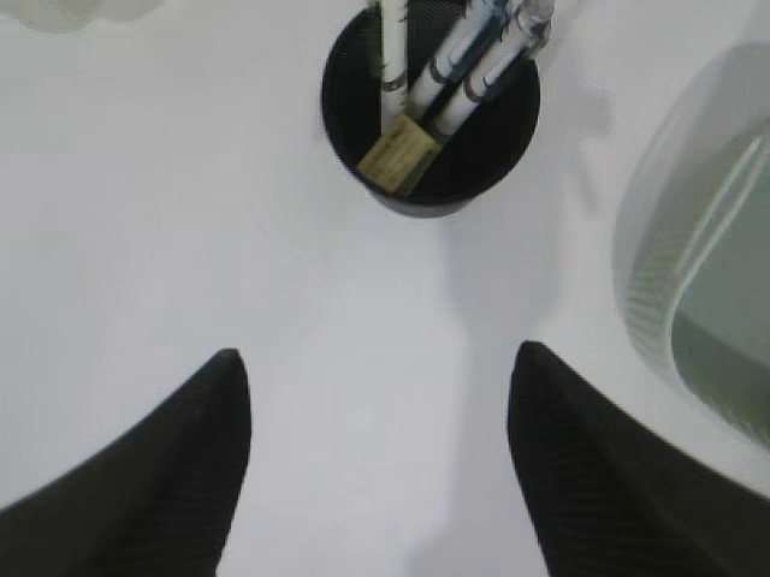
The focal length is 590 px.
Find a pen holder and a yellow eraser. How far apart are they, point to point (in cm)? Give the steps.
Pen holder: at (490, 143), depth ≈ 26.0 cm
Yellow eraser: at (404, 150), depth ≈ 24.7 cm
Difference in the image plane ≈ 3.8 cm
Depth difference = 26.0 − 24.7 = 1.3 cm
Distance = √(difference in the image plane² + depth difference²) = √(3.8² + 1.3²) = 4.0 cm
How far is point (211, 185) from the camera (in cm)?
32.1
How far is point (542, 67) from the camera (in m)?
0.31
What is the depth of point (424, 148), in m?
0.25
